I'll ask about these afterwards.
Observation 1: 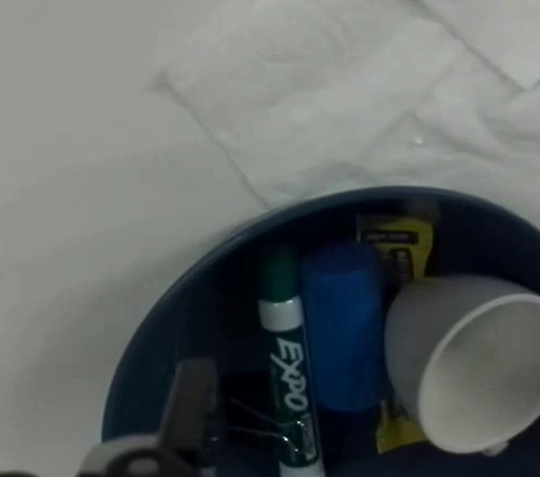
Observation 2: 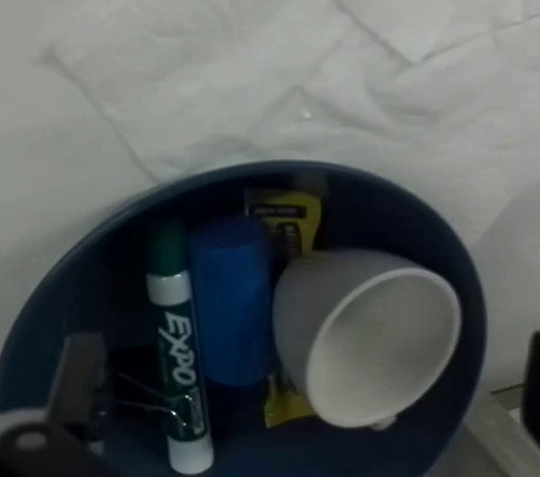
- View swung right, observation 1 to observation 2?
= yes
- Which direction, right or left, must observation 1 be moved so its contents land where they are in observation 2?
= left
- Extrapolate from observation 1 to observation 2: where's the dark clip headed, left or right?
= left
